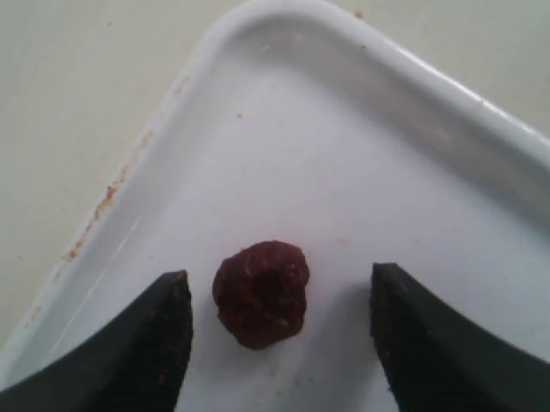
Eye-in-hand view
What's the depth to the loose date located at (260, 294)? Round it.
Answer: About 12 cm
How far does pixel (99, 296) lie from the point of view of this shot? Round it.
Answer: About 15 cm
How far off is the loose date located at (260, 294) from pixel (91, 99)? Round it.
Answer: About 9 cm
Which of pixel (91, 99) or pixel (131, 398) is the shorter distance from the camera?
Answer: Pixel (131, 398)
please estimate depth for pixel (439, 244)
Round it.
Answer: About 12 cm
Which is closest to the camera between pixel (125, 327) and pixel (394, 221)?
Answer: Pixel (125, 327)
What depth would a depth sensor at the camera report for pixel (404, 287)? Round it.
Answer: About 10 cm
